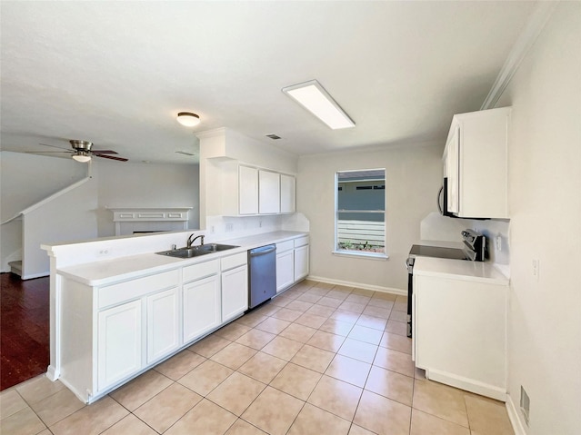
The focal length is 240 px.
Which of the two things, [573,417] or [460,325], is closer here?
[573,417]

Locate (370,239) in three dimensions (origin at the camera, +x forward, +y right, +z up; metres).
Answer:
(4.57, 1.51, -0.41)

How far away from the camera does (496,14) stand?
4.15 ft

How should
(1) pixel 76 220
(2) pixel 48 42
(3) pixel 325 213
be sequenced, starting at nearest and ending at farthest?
(2) pixel 48 42 → (3) pixel 325 213 → (1) pixel 76 220

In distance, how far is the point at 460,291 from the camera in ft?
6.44

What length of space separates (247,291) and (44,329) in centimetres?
243

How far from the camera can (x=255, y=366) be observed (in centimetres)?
227

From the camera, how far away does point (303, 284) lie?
4.59 meters

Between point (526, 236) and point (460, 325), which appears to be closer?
point (526, 236)

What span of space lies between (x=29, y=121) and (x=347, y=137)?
3960 millimetres

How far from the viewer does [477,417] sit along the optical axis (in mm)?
1714

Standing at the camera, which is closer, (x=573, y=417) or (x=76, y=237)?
(x=573, y=417)

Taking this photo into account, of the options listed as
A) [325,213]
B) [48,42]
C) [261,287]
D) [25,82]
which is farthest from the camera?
[325,213]

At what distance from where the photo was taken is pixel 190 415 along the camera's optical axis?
1.73 m

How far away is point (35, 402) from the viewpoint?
1.84 metres

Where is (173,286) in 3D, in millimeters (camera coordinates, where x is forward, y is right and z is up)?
(2309, -1109, -654)

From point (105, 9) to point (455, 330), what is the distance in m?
3.11

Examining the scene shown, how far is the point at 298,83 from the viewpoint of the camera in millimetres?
1966

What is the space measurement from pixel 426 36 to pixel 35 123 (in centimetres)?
420

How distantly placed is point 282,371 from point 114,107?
3060 millimetres

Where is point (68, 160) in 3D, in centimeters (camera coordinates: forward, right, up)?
(555, -504, 130)

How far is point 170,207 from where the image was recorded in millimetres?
6558

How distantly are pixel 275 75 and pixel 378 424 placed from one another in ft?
8.53
